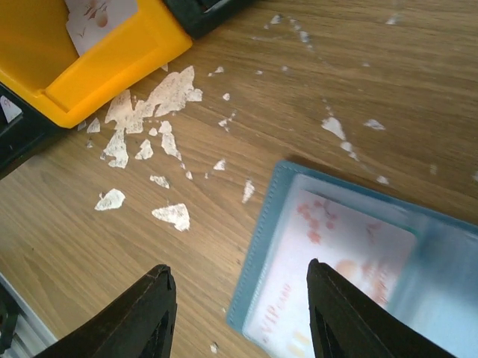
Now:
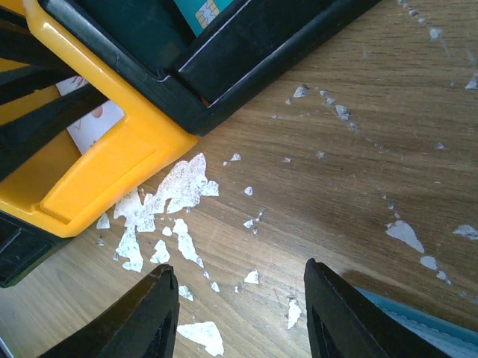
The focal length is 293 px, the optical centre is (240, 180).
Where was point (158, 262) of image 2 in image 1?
[142, 158]
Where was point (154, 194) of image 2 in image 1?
[145, 100]
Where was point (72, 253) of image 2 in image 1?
[60, 156]
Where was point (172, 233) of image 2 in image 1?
[158, 133]
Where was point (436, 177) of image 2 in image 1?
[359, 86]
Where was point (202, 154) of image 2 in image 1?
[191, 67]
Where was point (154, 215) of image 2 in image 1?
[144, 118]
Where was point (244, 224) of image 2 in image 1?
[219, 123]
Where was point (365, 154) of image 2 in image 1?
[315, 69]
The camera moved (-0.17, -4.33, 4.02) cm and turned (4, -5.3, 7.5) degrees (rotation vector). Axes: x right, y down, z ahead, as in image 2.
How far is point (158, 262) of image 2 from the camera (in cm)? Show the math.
In image 1: (142, 158)
Lens distortion: small
With the camera's turn undone = (142, 158) rotated by (-4, 5.3, -7.5) degrees = (171, 190)
Parallax in y = 190 - 262 = -72 px
Pixels from centre = 190 - 180 = 10 px
Depth = (focal length * move down - pixels from centre * move ahead) / parallax = (293 * (-4.33) - 10 * 4.02) / (-72) = (-1268.69 - 40.2) / (-72) = -1308.89 / (-72) = 18.2 cm
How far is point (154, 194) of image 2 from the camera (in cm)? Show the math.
In image 1: (145, 100)
Lens distortion: small
With the camera's turn undone = (145, 100) rotated by (-4, 5.3, -7.5) degrees = (167, 134)
Parallax in y = 134 - 194 = -60 px
Pixels from centre = 134 - 180 = -46 px
Depth = (focal length * move down - pixels from centre * move ahead) / parallax = (293 * (-4.33) - (-46) * 4.02) / (-60) = (-1268.69 - (-184.92)) / (-60) = -1083.77 / (-60) = 18.1 cm
